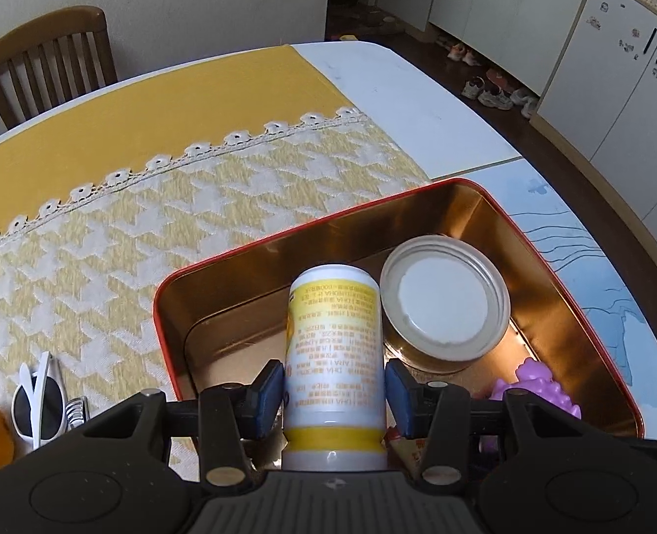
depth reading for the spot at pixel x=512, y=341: 202 millimetres
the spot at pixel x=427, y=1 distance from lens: 1920 millimetres
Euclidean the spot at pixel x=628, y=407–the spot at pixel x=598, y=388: 22 millimetres
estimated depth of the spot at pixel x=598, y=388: 149 millimetres
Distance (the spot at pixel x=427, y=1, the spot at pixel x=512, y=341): 2560 millimetres
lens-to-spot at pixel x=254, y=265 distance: 172 millimetres
